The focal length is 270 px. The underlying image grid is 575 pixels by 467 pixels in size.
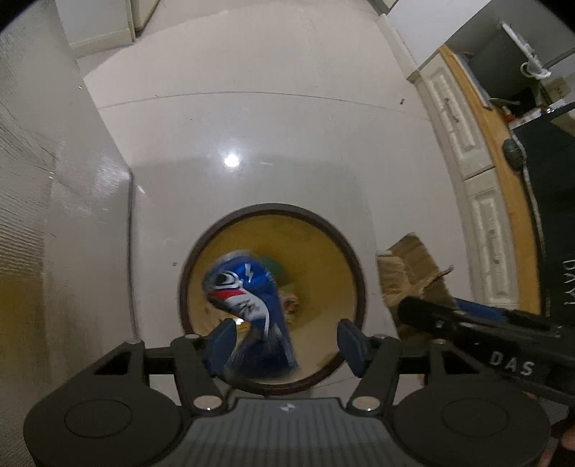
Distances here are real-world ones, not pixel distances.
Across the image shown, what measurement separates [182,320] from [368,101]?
0.851 m

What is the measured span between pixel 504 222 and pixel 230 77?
2.988ft

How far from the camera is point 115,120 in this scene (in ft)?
1.743

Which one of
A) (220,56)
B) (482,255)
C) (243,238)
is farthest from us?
(482,255)

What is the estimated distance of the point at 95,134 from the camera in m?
0.289

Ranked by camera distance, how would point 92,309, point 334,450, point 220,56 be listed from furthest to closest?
1. point 220,56
2. point 92,309
3. point 334,450

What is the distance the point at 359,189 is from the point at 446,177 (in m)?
0.402

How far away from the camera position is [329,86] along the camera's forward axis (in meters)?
0.713

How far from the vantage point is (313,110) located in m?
0.682

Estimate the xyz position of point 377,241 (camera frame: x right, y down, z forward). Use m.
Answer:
(0.240, -0.053, 0.678)

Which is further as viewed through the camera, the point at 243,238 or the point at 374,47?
the point at 374,47

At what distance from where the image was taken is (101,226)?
0.336 metres

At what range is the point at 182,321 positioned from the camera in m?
0.296

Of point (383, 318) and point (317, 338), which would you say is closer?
point (317, 338)

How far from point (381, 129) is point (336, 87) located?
0.652ft

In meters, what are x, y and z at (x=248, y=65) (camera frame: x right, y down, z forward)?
(-0.117, -0.600, 0.650)

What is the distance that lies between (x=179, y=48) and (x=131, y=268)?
70.2cm

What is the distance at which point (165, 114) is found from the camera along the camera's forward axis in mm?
570

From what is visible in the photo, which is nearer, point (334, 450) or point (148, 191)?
point (334, 450)

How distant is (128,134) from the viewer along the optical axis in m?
0.539

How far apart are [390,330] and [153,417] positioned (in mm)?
692

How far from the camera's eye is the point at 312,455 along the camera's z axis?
0.043 m

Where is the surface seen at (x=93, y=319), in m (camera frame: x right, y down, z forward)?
(-0.255, 0.075, 0.281)
